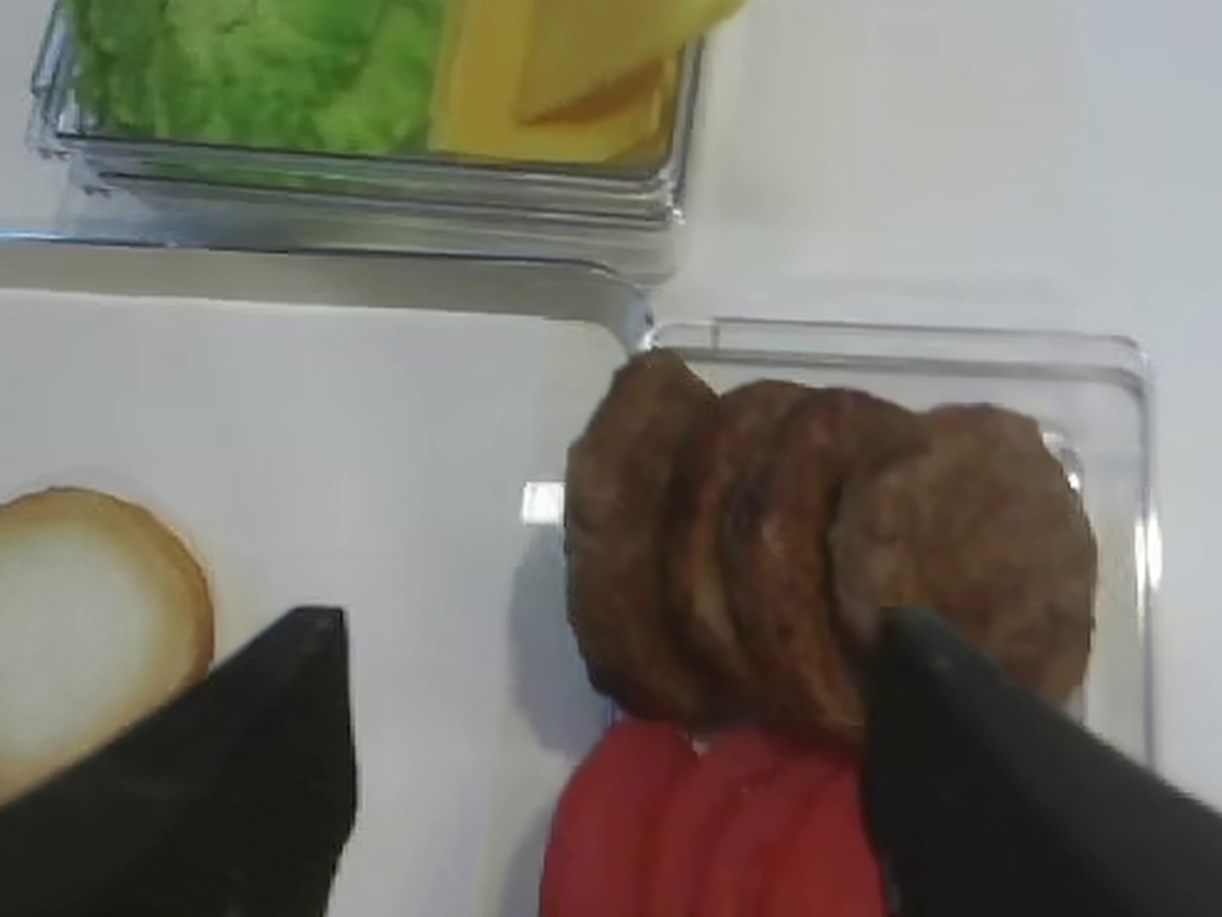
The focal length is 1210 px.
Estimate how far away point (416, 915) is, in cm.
34.8
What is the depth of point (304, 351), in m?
0.404
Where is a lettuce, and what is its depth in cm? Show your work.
Position in the image: (239, 16)
Endpoints: (70, 21), (438, 21)
Apparent size = 438 - 70 = 368 px
Physical size ~ 11.1 cm
Distance = focal length * physical size / apparent size = 1210 * 11.1 / 368 = 36.5 cm
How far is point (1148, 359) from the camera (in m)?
0.363
